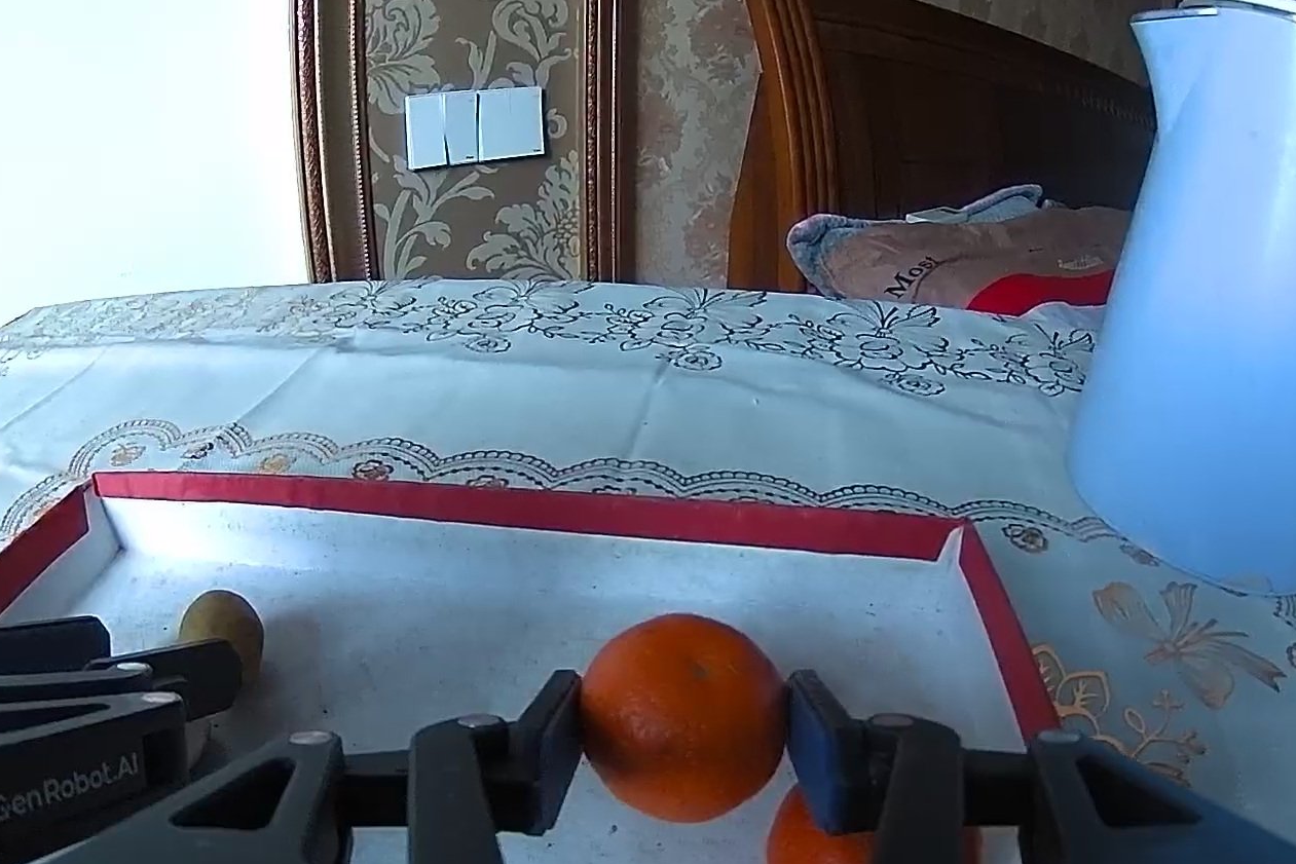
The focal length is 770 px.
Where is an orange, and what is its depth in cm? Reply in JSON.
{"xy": [683, 701], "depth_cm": 12.1}
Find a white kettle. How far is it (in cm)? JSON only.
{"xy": [1249, 380], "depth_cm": 22.7}
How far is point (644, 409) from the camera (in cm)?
35.5
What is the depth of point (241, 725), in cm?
18.1
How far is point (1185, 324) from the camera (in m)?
0.242
